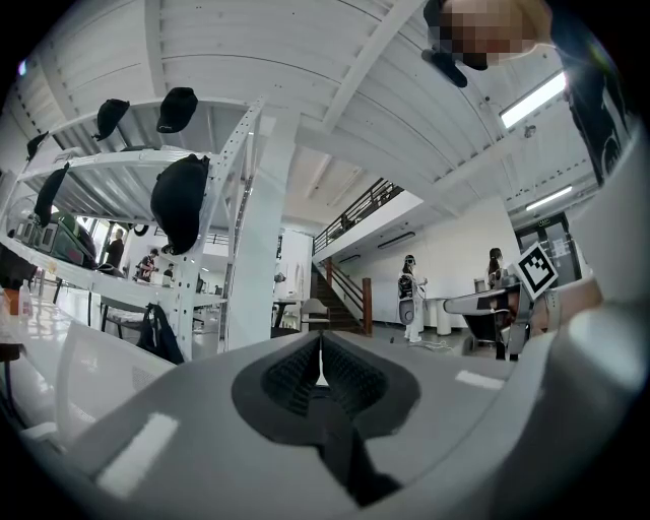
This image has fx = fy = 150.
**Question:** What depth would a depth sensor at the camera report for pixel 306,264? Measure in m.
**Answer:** 3.16 m

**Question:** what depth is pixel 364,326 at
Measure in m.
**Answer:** 3.41 m

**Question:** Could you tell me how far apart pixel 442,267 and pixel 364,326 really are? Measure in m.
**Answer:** 2.31 m

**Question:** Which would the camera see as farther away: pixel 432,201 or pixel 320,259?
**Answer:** pixel 320,259

